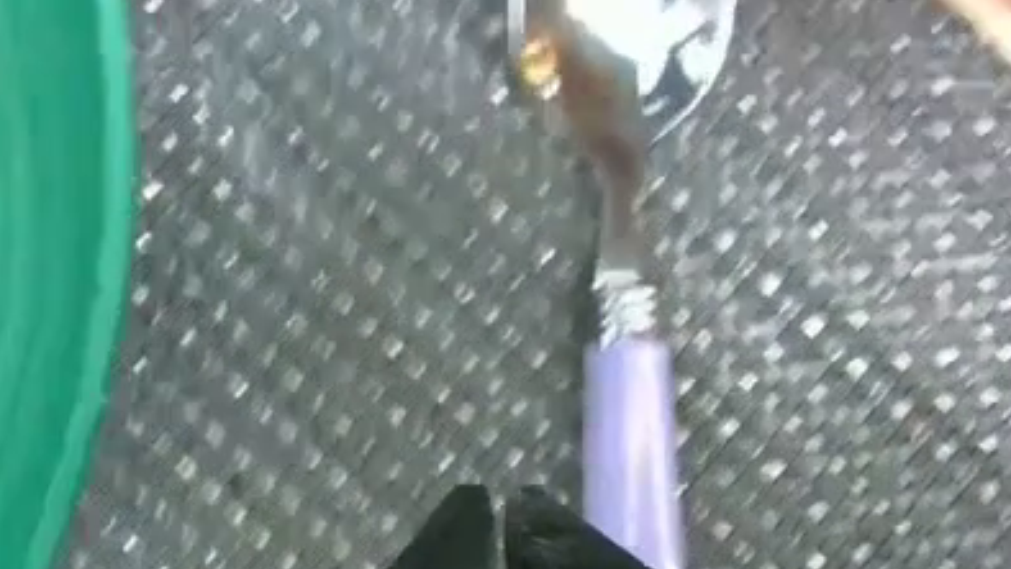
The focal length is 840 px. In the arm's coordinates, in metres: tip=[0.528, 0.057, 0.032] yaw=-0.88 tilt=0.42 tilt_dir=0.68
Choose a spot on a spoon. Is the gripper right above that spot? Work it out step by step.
Spoon: pixel (627, 316)
Going straight down, the gripper lands at: (500, 511)
Gap right in the image ~ 0.020 m
Gap up in the image ~ 0.031 m
Image right, in the arm's axes = (cos(yaw), sin(yaw)) = (cos(-0.88), sin(-0.88)) = (0.637, -0.771)
Image up, in the arm's axes = (-sin(yaw), cos(yaw)) = (0.771, 0.637)
Move = gap right * image right + gap up * image up = 0.020 * (0.637, -0.771) + 0.031 * (0.771, 0.637) = (0.037, 0.004) m
Target = tip + move = (0.528, 0.057) + (0.037, 0.004) = (0.565, 0.061) m
Distance to move = sqrt(0.037**2 + 0.004**2) = 0.037 m
Lined up (within 0.02 m)? 0.037 >= 0.02, so no
